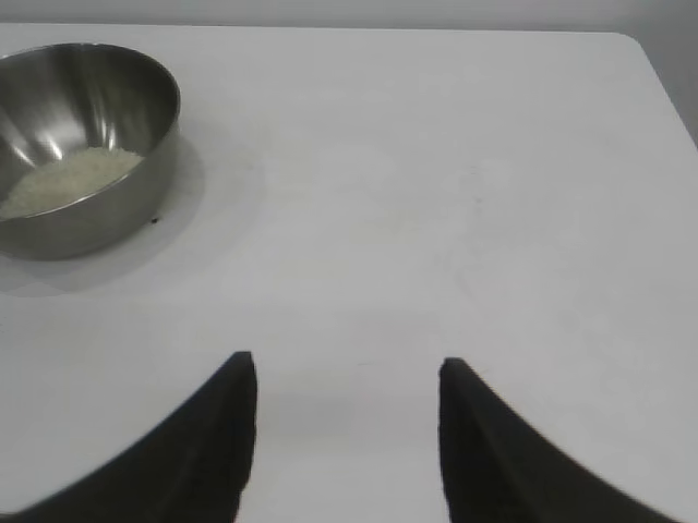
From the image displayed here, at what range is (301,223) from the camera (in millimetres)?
454

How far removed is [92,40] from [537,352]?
585 mm

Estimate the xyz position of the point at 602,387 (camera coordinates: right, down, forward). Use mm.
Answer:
(159, 88, 359)

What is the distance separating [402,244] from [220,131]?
0.218 m

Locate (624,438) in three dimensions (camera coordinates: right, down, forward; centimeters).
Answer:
(16.2, 11.3, 33.7)

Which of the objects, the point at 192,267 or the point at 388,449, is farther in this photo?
the point at 192,267

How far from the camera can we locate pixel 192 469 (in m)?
0.078

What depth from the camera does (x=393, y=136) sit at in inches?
20.58

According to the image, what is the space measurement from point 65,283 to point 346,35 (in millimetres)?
402

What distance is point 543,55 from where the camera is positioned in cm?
60.3

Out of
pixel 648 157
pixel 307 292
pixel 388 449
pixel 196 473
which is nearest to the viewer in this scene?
pixel 196 473

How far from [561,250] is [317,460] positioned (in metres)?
0.242

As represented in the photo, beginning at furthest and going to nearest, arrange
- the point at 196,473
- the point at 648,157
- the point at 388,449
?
the point at 648,157 > the point at 388,449 > the point at 196,473

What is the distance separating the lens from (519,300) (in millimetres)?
403

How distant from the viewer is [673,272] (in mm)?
416

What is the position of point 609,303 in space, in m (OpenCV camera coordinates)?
(0.182, 0.038, 0.400)

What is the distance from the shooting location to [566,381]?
36.1 centimetres

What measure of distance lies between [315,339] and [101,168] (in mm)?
256

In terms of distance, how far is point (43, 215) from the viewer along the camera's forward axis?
35.5 centimetres

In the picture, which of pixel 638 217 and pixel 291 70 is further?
pixel 291 70

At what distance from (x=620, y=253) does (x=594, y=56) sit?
0.275 metres

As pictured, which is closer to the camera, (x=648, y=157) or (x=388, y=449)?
(x=388, y=449)

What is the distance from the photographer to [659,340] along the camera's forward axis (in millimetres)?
380
